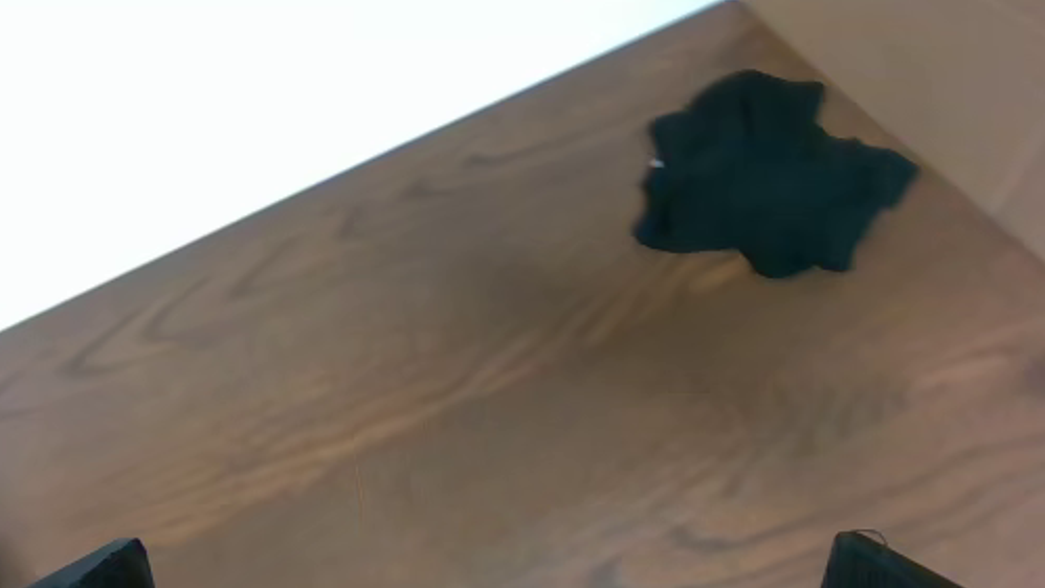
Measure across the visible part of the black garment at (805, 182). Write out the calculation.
Actual span ≈ 21.7 cm
Edge pixels: (656, 145), (893, 205)
Span in the image = √((893 - 656)² + (205 - 145)²) = 244 px
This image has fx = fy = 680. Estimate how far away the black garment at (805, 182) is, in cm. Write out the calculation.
Depth = focal length × actual span / span in the image = 680 × 21.7 / 244 = 60.5 cm
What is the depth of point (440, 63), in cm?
74.8
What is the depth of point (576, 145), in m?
0.760
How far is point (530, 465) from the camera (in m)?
0.589
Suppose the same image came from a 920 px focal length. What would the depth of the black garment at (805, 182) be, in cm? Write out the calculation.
Depth = focal length × actual span / span in the image = 920 × 21.7 / 244 = 81.8 cm
